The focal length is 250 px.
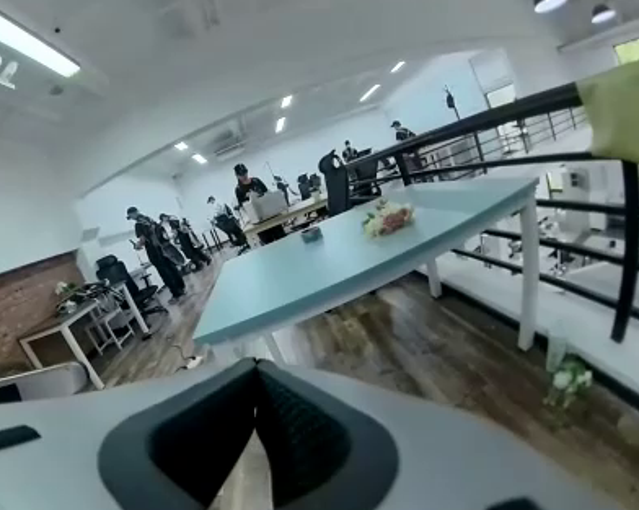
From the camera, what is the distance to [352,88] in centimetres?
496.8

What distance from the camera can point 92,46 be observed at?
1.388 meters

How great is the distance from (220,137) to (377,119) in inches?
145.04

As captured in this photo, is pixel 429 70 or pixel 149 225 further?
pixel 429 70

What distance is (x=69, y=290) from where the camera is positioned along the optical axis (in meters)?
1.925

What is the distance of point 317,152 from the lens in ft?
18.325

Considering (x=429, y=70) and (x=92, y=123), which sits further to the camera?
(x=429, y=70)

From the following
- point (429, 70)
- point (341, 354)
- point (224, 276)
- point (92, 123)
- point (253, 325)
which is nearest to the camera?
point (253, 325)

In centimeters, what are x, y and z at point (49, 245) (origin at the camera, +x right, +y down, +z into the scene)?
(-313.9, -8.1, 181.7)

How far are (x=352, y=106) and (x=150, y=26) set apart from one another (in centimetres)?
447.4

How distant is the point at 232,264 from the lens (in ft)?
3.743

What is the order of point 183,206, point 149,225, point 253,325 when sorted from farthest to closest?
point 183,206
point 149,225
point 253,325

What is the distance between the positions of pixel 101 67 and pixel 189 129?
4.743 ft

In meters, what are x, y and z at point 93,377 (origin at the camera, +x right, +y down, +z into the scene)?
(-1.904, 1.144, 1.467)

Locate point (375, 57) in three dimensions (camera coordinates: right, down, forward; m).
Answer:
(0.894, -2.608, 2.844)

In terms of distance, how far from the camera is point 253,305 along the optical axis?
61.0cm

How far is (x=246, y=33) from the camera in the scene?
2372 millimetres

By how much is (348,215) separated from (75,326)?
10.988 feet

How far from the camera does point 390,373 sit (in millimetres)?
1183

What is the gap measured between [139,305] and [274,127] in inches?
183.85

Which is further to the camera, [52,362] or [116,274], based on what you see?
[116,274]

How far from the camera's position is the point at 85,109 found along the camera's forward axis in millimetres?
2019

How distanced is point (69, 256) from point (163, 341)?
6.294 feet
